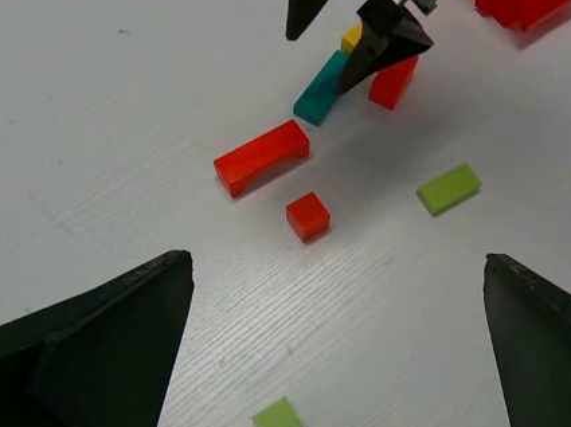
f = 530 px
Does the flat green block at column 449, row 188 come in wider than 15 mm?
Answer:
Yes.
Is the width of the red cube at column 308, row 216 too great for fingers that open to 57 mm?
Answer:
No.
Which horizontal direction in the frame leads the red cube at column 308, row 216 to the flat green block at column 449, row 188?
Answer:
right
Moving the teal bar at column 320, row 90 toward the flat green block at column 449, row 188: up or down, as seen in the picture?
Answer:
down
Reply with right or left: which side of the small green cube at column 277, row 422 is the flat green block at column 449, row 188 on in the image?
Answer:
right
